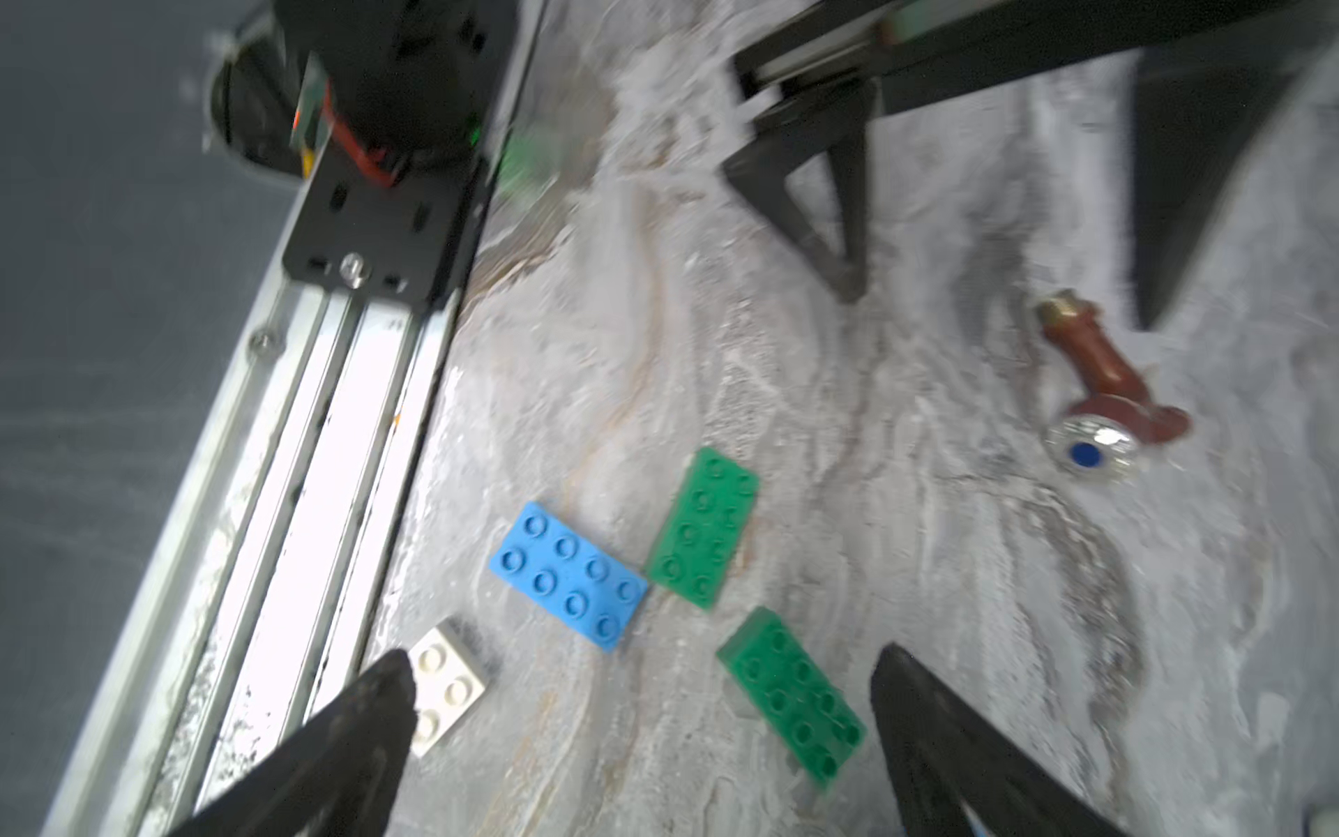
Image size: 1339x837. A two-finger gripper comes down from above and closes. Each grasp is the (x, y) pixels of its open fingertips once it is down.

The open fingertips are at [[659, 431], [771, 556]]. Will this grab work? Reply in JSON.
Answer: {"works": true}

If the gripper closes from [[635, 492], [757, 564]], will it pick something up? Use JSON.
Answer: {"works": true}

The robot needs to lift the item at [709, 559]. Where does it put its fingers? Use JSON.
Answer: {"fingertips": [[649, 499], [746, 551]]}

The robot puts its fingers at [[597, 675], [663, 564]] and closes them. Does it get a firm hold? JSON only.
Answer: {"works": false, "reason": "blocked"}

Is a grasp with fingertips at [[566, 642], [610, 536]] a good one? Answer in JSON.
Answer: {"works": true}

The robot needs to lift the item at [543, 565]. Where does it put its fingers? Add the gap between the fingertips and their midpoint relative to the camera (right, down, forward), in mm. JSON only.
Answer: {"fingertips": [[535, 633], [600, 521]], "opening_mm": 55, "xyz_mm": [-38, 73, 223]}

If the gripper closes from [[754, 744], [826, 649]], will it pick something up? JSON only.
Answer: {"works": true}

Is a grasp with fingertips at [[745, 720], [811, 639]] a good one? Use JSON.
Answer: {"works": true}

